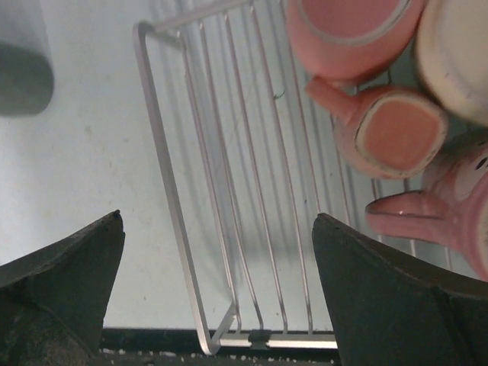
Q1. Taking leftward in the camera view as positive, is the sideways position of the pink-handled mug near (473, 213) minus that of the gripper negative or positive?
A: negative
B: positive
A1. A

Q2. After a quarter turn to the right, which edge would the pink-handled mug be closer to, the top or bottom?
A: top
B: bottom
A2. B

